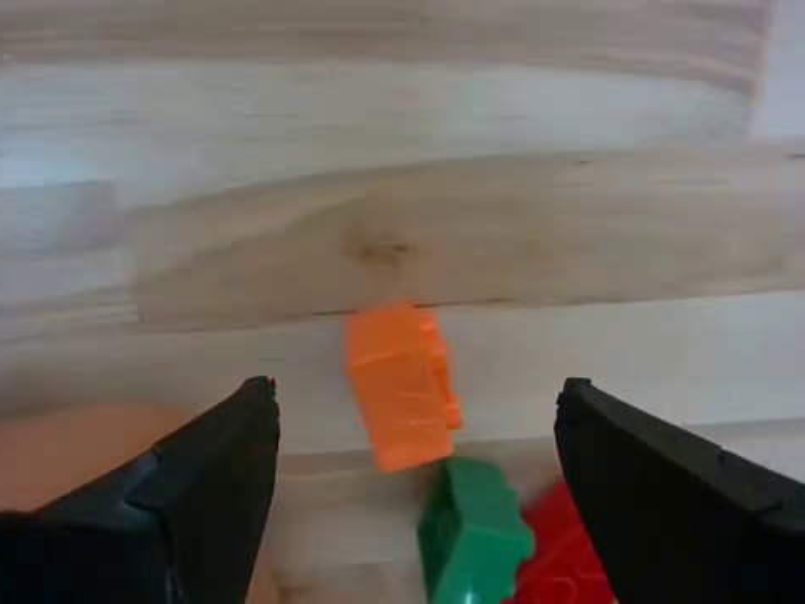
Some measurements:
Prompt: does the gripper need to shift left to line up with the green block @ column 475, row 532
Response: No

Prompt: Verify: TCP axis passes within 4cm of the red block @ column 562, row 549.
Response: No

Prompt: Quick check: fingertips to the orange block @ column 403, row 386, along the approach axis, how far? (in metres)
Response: 0.016

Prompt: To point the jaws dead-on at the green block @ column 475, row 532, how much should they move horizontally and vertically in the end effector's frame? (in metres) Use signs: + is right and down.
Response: (0.018, 0.051)

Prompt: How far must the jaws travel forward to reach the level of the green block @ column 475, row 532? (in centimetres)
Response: 1.9

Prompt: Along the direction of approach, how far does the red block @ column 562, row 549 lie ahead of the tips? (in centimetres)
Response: 2.9

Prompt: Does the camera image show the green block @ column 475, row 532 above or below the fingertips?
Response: Below

